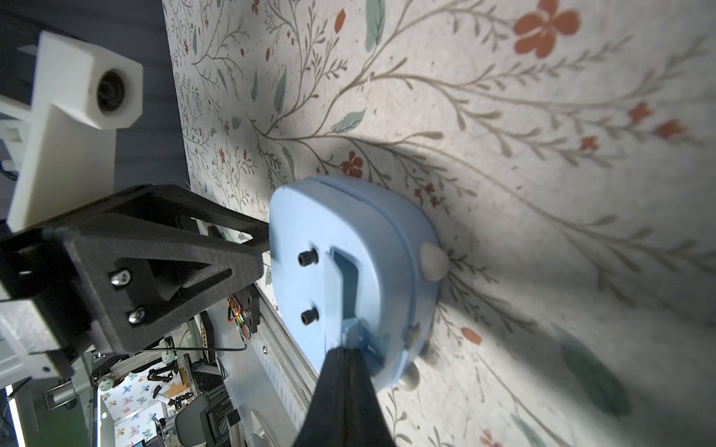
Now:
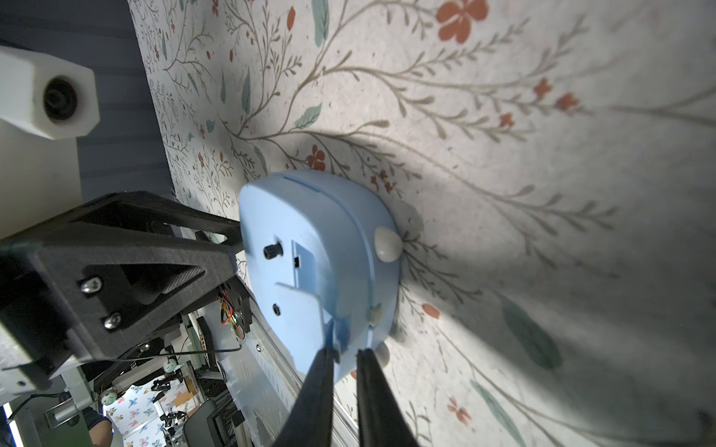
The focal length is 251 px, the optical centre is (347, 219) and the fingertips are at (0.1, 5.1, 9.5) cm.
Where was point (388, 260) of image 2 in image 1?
[433, 279]
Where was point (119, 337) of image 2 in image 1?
[141, 332]
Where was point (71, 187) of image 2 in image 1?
[105, 177]
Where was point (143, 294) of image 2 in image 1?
[164, 288]
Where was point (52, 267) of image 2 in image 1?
[87, 257]
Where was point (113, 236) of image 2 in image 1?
[148, 230]
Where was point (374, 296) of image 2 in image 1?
[415, 315]
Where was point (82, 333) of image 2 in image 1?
[106, 325]
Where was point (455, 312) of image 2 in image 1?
[501, 341]
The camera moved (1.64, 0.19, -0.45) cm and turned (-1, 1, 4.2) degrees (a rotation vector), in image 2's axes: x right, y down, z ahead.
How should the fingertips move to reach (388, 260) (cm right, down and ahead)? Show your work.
Same point in image 1: (433, 279)
Lens distortion: small
With the camera's turn undone = (433, 279) rotated by (1, -1, -4.2) degrees = (432, 268)
Shift in x = 432 - 388 = 44 px
Pixels from centre = 432 - 347 = 85 px
Depth = (focal length · move right - pixels from centre · move ahead) / shift = (251 · 1.64 - 85 · (-0.45)) / 44 = (411.64 - (-38.25)) / 44 = 449.89 / 44 = 10.2 cm
Right of the camera = (x - centre x) · depth / focal length = (388 - 347) · 10.2 / 251 = 1.7 cm
Down from the camera = (y - centre y) · depth / focal length = (260 - 219) · 10.2 / 251 = 1.7 cm
From the fingertips = (right, down, depth) - fingertips = (1.7, 1.7, 10.2) - (0.1, 5.1, 9.5) = (1.6, -3.4, 0.7) cm
Between the fingers? no
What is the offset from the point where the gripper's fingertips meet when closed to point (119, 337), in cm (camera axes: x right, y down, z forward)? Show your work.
Same point in image 1: (141, 332)
Lens distortion: small
With the camera's turn undone = (141, 332) rotated by (1, -1, -4.2) degrees = (144, 343)
Shift in x = 144 - 119 = 25 px
Pixels from centre = 144 - 347 = -203 px
Depth = (focal length · move right - pixels from centre · move ahead) / shift = (251 · 1.64 - (-203) · (-0.45)) / 25 = (411.64 - 91.35) / 25 = 320.29 / 25 = 12.8 cm
Right of the camera ≈ -11.6 cm
Down from the camera ≈ 5.7 cm
From the fingertips = (right, down, depth) - fingertips = (-11.6, 5.7, 12.8) - (0.1, 5.1, 9.5) = (-11.7, 0.6, 3.3) cm
Between the fingers? no
